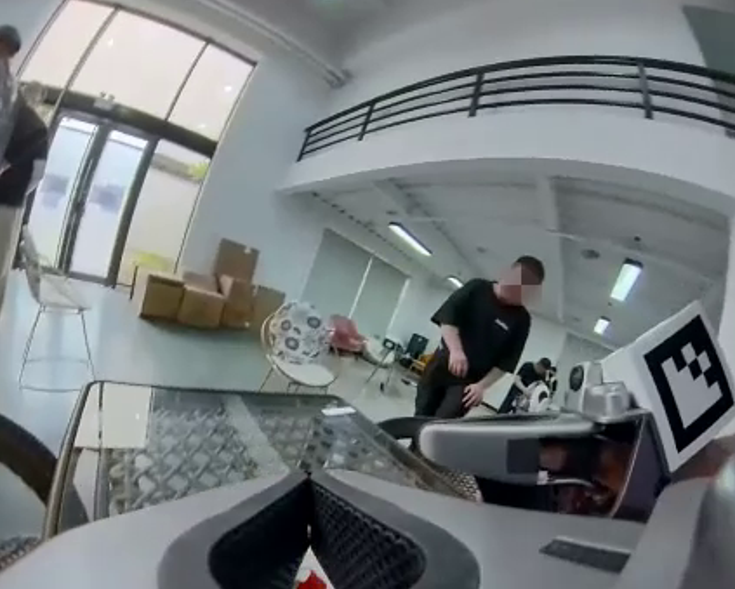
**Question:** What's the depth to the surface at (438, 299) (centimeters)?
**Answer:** Roughly 592.7 centimeters.

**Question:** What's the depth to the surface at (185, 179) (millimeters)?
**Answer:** Somewhere near 2999 millimeters.

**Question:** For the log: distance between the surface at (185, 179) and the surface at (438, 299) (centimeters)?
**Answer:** Just about 524.7 centimeters.

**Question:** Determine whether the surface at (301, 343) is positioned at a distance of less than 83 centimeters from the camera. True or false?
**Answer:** False.

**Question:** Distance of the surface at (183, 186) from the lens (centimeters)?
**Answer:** Estimated at 299.8 centimeters.

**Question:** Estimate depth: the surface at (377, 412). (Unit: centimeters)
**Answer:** Roughly 284.0 centimeters.

